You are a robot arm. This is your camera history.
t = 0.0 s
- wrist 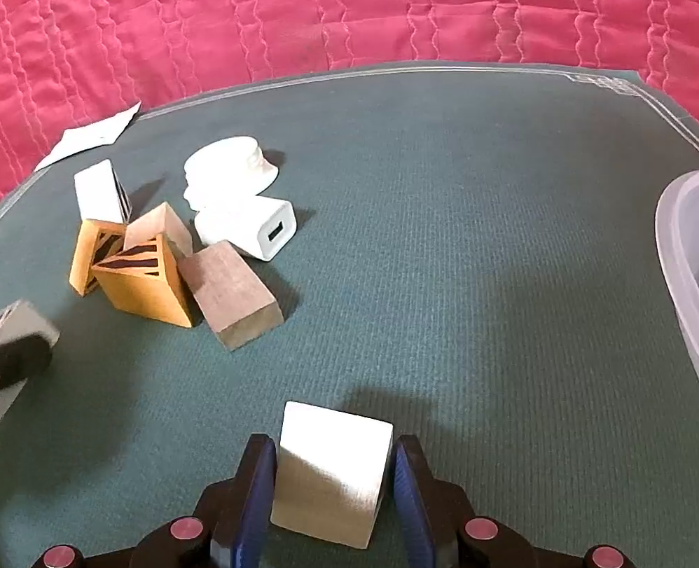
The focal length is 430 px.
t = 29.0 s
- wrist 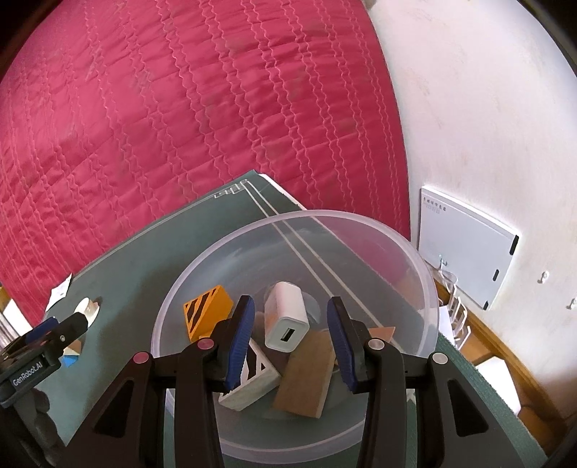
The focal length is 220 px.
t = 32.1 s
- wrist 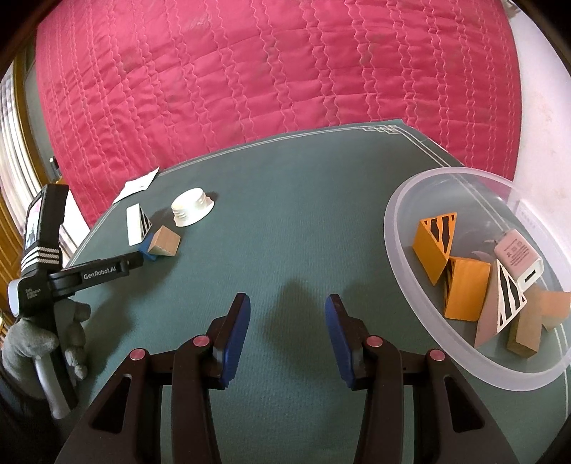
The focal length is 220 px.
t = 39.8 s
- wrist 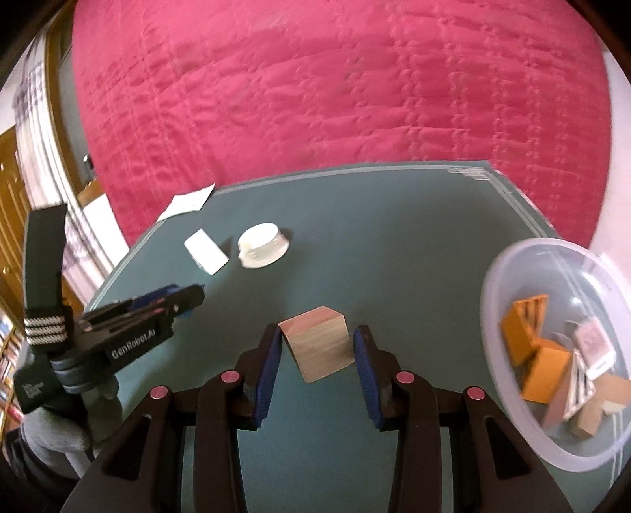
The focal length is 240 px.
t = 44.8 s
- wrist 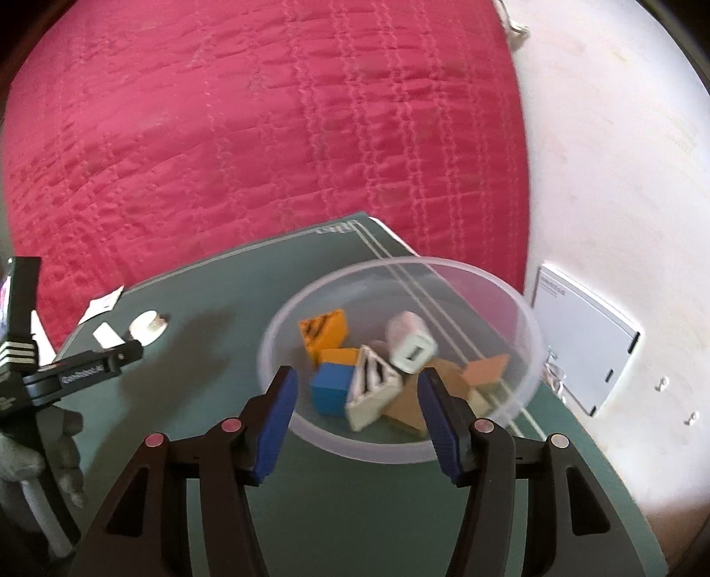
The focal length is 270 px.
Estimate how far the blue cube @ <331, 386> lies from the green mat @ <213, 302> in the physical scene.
28 cm.
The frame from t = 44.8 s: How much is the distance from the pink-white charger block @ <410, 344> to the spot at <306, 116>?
52 cm.
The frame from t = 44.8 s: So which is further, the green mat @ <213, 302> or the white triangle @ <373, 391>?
The green mat.
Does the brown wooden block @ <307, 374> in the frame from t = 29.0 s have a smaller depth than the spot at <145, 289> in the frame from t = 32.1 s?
Yes.
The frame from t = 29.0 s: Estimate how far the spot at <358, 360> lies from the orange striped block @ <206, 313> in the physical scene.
14 cm.
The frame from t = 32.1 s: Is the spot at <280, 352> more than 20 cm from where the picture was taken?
No.
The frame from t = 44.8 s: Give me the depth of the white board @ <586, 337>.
56 cm.
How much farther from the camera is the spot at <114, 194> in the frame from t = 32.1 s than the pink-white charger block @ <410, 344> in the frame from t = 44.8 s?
40 cm.
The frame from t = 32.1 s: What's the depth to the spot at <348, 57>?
34 cm.
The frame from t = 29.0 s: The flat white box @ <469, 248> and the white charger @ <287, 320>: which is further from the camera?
The flat white box.
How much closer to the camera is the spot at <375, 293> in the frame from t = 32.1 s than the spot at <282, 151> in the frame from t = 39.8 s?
34 cm.
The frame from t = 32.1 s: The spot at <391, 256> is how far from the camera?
13 cm.
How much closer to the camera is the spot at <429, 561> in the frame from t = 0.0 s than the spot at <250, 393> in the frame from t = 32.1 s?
5 cm.
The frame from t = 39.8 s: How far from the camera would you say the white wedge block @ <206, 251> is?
29 cm.
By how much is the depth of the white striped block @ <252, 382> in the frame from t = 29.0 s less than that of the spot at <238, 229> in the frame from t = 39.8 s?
26 cm.
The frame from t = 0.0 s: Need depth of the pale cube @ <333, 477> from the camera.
11 cm.
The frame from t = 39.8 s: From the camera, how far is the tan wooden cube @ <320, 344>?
11 cm.
